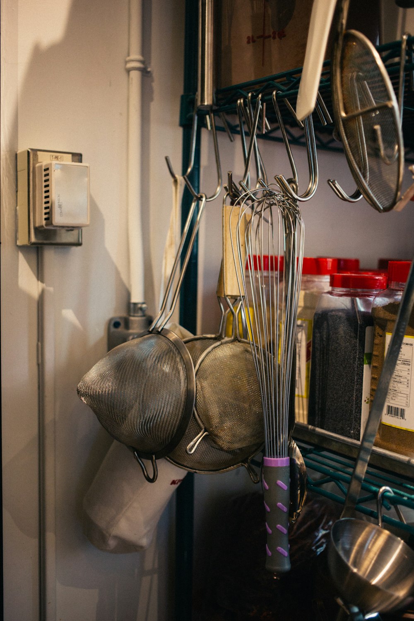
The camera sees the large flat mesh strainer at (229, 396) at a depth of 100.2 cm.
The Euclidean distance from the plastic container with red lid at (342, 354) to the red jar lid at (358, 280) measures 9.8 cm.
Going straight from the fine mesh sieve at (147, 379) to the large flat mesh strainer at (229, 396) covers 10.4 cm.
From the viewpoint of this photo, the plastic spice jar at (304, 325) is 112.8 cm away.
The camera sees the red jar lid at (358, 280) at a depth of 102.2 cm.
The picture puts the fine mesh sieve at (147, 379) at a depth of 100.1 cm.
